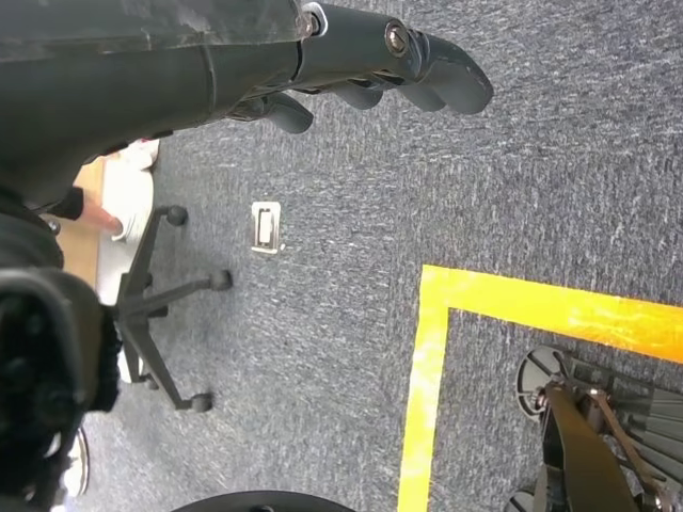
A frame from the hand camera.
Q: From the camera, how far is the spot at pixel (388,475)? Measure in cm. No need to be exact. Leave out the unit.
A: 86
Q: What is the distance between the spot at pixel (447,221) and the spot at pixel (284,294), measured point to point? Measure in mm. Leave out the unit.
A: 491
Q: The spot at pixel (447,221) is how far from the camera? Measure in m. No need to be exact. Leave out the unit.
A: 0.76
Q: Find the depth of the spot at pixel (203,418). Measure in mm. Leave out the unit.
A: 1396
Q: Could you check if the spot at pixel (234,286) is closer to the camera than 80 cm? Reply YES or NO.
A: NO
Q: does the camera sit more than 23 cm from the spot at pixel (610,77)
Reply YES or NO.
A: YES
